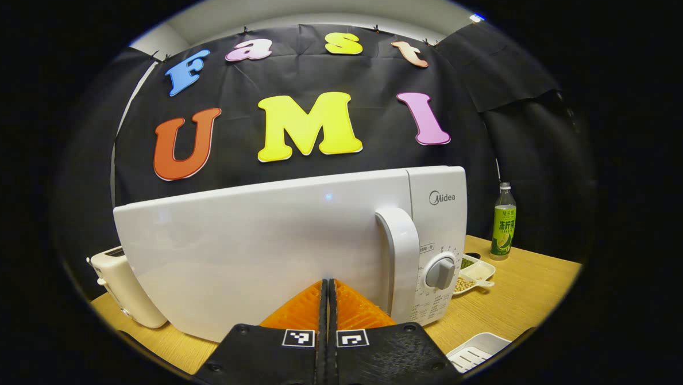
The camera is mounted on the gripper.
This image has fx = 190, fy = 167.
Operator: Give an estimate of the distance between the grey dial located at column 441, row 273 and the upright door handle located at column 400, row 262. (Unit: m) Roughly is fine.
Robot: 0.07 meters
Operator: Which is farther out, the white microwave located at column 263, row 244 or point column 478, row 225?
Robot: Point column 478, row 225
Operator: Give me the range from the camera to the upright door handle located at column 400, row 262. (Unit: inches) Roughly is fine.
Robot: 5 inches
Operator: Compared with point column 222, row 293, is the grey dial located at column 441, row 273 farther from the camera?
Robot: Yes
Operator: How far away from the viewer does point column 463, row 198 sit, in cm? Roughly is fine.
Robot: 15 centimeters
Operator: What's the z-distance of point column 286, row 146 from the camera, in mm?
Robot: 530 millimeters
